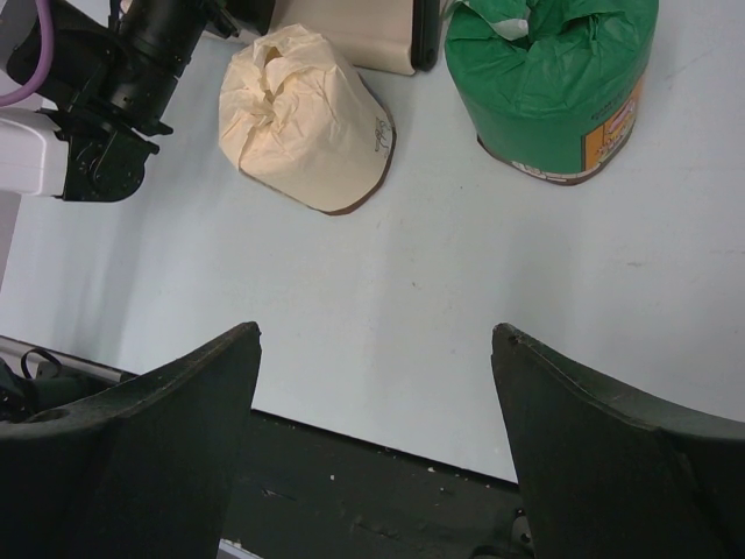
1. left shift needed to align gripper with the green roll located at (552, 96)?
No
2. how far away is the green roll located at (552, 96) from the camera in this shot
About 0.235 m
